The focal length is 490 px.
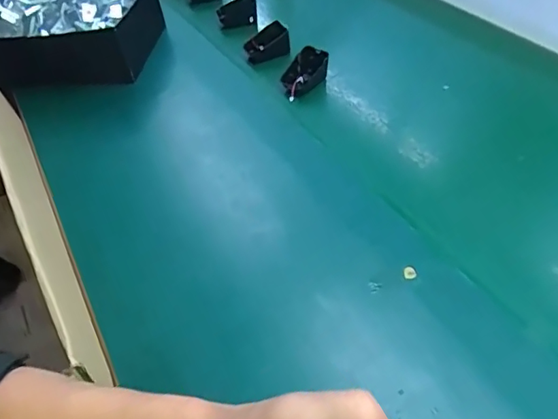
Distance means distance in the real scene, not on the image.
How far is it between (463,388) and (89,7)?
0.696 metres

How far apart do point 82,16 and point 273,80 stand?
0.975 ft

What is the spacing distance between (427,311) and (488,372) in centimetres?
6.5

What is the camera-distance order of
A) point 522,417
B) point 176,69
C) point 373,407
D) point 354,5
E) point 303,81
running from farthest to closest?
point 354,5 → point 176,69 → point 303,81 → point 522,417 → point 373,407

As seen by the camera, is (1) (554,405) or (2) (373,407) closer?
(2) (373,407)

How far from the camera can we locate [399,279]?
0.441 m

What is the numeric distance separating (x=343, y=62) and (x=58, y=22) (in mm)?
785

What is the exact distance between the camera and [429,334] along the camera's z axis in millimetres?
397

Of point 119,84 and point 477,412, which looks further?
point 119,84

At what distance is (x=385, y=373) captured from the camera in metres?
0.376

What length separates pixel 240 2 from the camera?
82.6 cm

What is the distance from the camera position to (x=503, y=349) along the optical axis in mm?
386

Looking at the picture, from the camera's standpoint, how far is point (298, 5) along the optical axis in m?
1.310

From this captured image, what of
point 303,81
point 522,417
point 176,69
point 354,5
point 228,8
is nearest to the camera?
point 522,417

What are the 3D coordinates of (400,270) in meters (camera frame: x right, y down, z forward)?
(0.111, 0.056, 0.448)

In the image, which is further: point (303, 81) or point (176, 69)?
point (176, 69)

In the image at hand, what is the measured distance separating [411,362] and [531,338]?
0.334ft

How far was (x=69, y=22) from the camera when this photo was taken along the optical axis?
2.315 feet

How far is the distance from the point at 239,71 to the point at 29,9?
310 mm

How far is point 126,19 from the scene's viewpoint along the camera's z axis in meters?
0.676

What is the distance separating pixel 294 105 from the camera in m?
0.649

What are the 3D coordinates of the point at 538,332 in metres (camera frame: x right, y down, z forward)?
(0.210, 0.100, 0.397)

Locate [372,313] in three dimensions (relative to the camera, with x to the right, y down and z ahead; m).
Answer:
(0.080, 0.088, 0.418)
